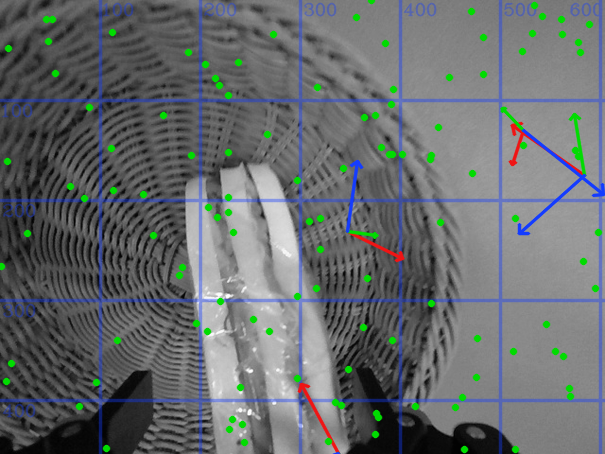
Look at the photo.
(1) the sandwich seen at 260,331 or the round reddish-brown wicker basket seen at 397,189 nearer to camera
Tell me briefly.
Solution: Closer: the sandwich
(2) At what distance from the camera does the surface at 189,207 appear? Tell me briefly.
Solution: Estimated at 0.180 m.
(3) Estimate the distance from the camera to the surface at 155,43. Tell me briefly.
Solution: About 0.174 m.
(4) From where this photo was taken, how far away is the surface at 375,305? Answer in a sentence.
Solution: That's 0.220 m.
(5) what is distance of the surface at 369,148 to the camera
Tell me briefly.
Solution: Around 0.175 m.
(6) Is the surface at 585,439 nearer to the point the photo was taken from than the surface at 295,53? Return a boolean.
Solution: false
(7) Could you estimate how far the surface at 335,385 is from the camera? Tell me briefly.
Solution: 0.144 m from the camera.
